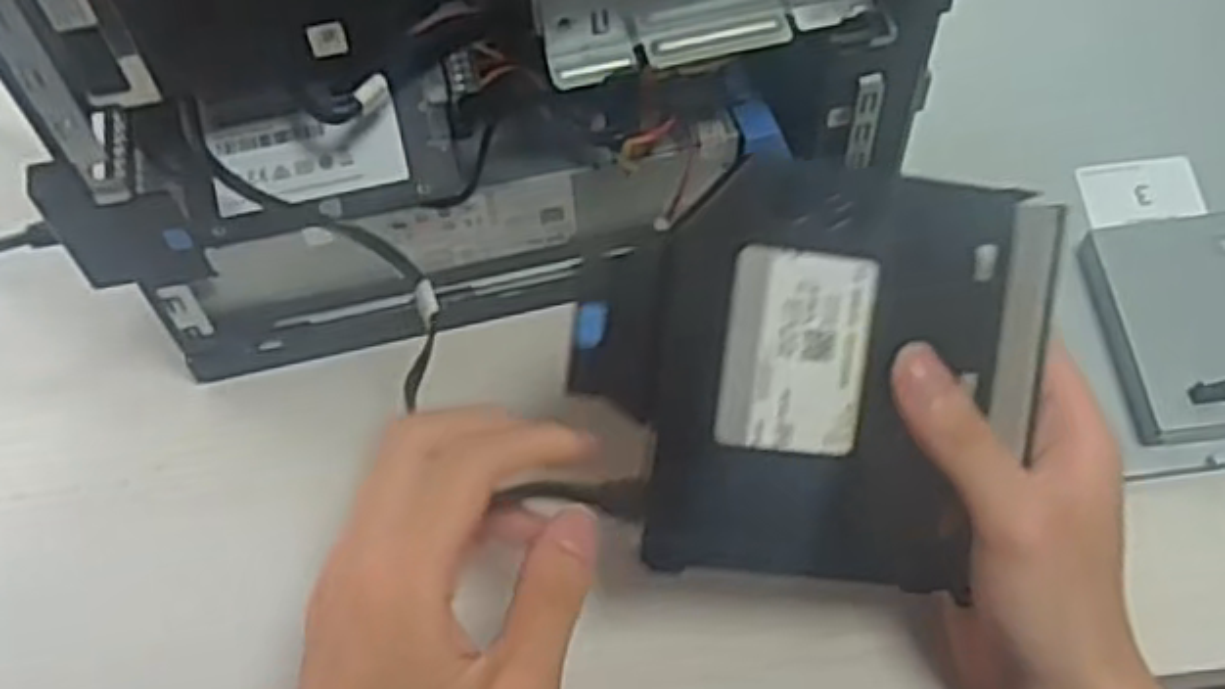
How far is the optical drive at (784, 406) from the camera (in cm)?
38.8
